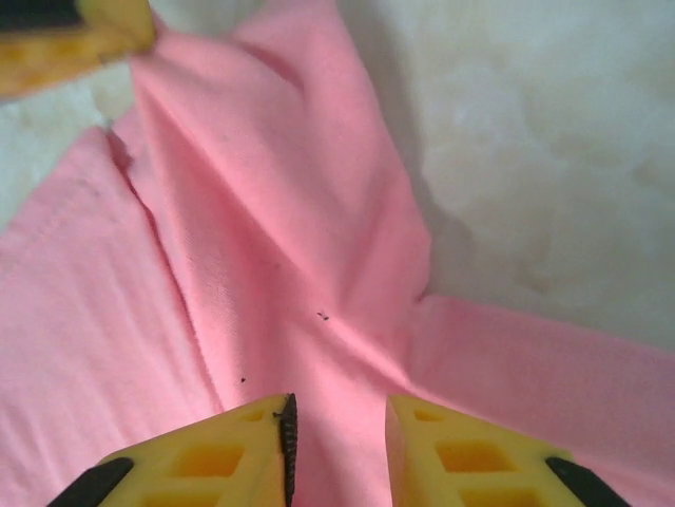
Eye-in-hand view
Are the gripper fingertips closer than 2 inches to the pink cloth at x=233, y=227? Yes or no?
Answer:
no
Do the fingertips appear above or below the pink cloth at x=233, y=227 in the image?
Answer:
below
